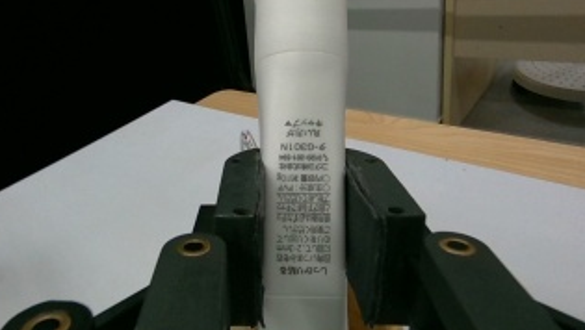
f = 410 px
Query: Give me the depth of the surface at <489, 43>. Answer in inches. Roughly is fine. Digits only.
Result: 52
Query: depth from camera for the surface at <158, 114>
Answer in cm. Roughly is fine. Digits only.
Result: 57
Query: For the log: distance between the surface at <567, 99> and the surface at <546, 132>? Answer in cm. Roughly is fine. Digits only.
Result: 19
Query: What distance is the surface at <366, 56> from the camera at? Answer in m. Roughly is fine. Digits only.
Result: 1.51
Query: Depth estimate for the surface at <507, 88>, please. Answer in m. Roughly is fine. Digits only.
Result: 1.87
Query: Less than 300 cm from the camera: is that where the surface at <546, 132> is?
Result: yes
